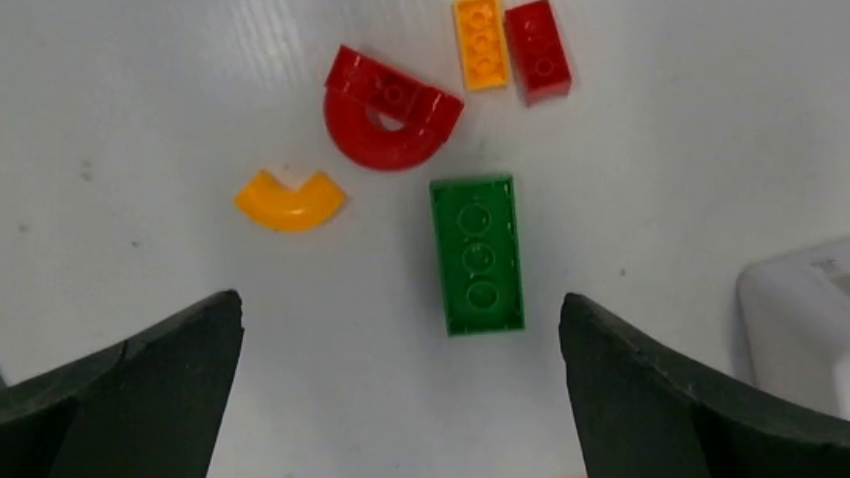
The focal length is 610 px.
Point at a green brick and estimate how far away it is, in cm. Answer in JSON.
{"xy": [472, 209], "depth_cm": 23.4}
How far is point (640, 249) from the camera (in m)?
0.247
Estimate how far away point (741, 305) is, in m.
0.251
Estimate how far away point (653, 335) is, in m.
0.258
